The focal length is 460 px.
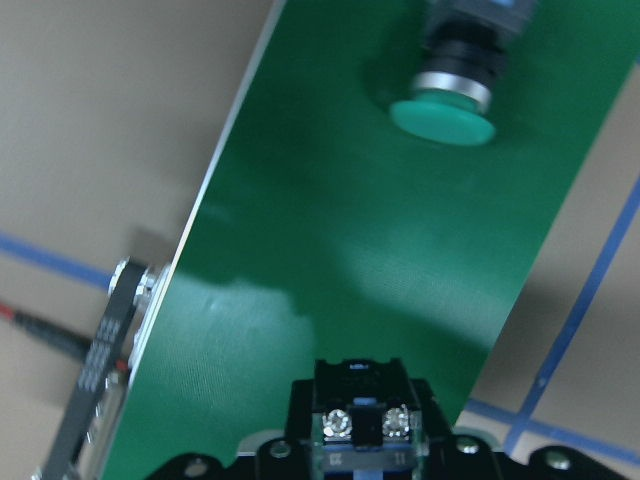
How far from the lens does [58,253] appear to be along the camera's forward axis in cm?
26.1

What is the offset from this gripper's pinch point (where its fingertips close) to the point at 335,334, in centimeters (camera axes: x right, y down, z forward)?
(-0.7, -1.6, 4.9)

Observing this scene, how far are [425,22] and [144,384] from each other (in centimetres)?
19.1

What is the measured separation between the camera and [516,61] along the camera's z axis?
0.20 m

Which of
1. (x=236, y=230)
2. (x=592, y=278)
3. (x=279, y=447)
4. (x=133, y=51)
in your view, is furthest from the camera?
(x=592, y=278)

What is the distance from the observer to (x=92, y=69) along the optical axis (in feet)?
0.81

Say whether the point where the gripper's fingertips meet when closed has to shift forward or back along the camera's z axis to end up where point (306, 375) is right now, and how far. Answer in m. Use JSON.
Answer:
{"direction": "forward", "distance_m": 0.051}

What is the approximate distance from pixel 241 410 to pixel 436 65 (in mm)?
168

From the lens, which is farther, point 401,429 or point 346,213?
point 346,213

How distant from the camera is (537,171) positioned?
20.3 cm

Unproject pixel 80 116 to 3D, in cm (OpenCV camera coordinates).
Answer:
(-13.0, -6.7, 24.9)

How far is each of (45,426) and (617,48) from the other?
361 millimetres

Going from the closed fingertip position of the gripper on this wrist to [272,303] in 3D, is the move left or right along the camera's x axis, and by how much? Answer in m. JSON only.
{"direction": "left", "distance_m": 0.034}

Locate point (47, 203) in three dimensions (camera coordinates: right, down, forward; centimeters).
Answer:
(-15.2, -2.1, 25.5)

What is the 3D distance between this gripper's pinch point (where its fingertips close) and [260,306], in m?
0.07

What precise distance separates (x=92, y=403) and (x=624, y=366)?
0.33 m

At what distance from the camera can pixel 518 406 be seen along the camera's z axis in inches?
12.27

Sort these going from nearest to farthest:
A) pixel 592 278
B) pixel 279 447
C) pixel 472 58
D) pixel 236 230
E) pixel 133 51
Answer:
pixel 279 447, pixel 472 58, pixel 236 230, pixel 133 51, pixel 592 278

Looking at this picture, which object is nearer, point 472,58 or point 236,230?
point 472,58

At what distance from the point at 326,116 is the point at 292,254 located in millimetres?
60

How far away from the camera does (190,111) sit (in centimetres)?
25.4

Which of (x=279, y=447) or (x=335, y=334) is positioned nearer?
(x=279, y=447)

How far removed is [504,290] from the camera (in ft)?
0.69

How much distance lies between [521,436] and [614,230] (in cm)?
15.1

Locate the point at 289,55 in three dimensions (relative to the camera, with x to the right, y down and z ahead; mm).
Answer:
(-13, -75, 186)

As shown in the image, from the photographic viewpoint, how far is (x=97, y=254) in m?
0.26

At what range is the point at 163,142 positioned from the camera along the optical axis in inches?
10.08
